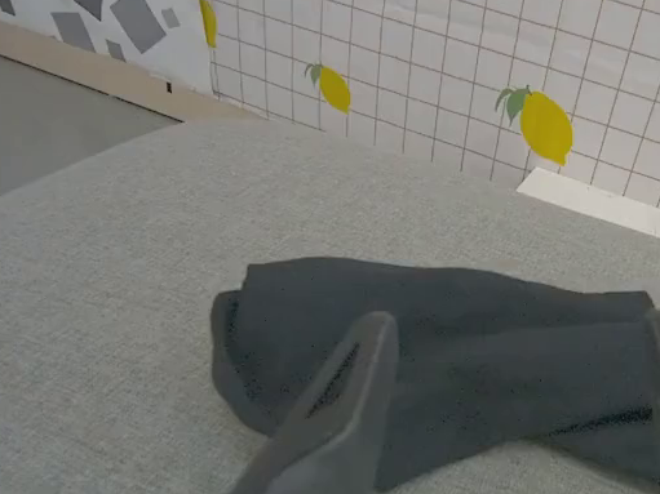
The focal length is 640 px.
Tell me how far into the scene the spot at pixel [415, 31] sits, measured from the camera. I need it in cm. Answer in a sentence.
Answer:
That's 92.1 centimetres.
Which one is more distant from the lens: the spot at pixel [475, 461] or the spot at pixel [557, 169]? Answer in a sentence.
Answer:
I'd go with the spot at pixel [557, 169].
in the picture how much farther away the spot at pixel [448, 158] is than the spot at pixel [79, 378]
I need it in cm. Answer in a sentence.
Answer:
The spot at pixel [448, 158] sits 73.7 centimetres further back.
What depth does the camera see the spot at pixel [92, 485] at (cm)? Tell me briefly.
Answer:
Depth: 21.2 centimetres.
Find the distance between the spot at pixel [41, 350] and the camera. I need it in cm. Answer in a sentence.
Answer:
It's 26.7 centimetres away.
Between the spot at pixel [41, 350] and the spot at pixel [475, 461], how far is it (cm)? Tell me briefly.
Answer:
Close to 16.7 centimetres.
